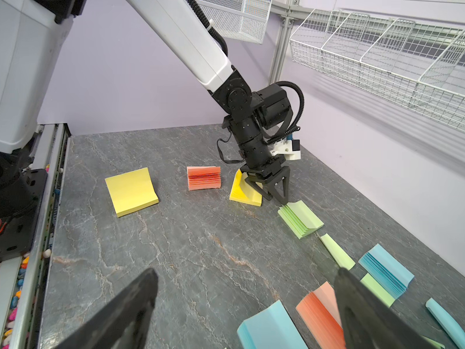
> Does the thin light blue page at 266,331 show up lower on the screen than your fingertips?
Yes
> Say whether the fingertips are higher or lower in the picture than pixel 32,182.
Lower
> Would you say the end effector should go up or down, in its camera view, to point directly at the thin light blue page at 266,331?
Down
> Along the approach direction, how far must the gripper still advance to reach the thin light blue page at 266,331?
8.6 cm
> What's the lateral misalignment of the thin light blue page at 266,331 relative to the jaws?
Right 3.0 cm
